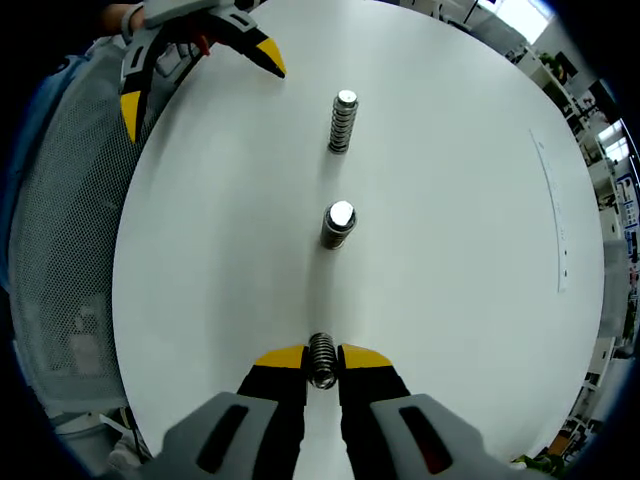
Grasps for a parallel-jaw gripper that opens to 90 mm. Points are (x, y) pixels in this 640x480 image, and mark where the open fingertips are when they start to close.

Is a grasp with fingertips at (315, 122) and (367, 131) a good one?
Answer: Yes

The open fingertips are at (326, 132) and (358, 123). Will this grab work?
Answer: Yes

